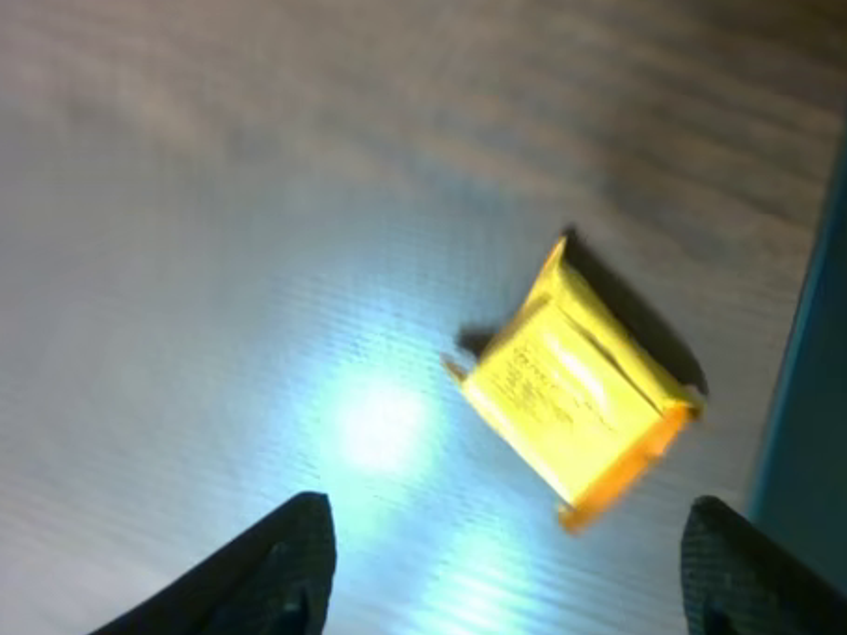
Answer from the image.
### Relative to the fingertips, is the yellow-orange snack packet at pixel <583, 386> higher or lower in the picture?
higher

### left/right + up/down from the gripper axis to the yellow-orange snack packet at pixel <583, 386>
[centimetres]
2.6 centimetres to the right, 3.2 centimetres down

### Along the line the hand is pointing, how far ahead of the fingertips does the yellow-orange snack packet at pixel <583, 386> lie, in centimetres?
8.8 centimetres

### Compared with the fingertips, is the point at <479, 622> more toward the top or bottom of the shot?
bottom

